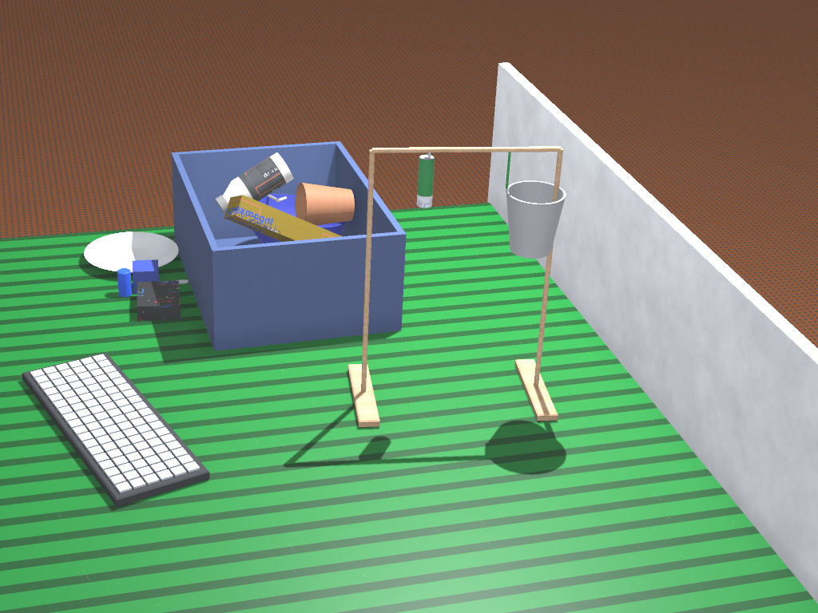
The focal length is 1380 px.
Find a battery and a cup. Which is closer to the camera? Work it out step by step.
Battery: pixel (425, 181), depth ~ 186.7 cm
Cup: pixel (323, 203), depth ~ 230.5 cm
Depths: 186.7 < 230.5
Closer: battery
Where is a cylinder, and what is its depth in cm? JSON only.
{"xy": [124, 282], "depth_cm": 225.4}
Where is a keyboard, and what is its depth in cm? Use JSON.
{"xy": [114, 429], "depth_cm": 189.1}
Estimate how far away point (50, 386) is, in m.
1.980
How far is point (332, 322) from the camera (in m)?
2.165
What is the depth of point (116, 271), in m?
2.348
